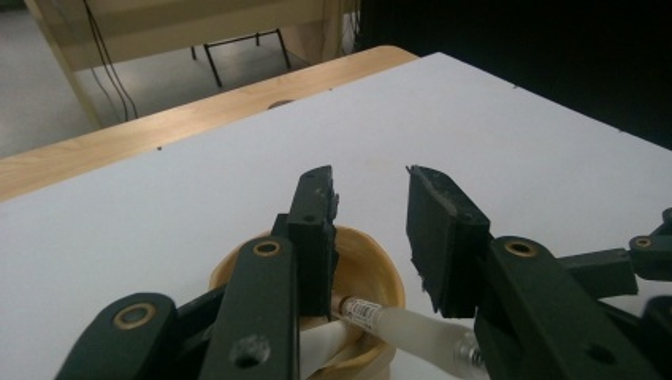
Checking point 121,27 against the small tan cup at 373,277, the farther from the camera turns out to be point 121,27.
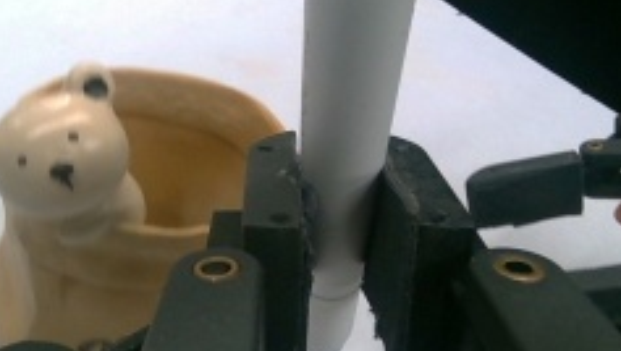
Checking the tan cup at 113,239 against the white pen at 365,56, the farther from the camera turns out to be the tan cup.
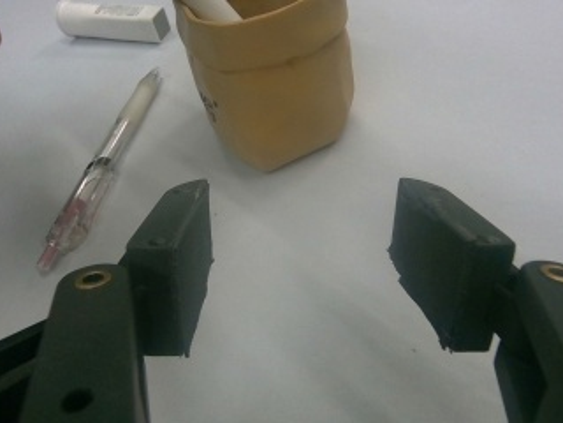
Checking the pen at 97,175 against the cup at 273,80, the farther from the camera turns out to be the pen.
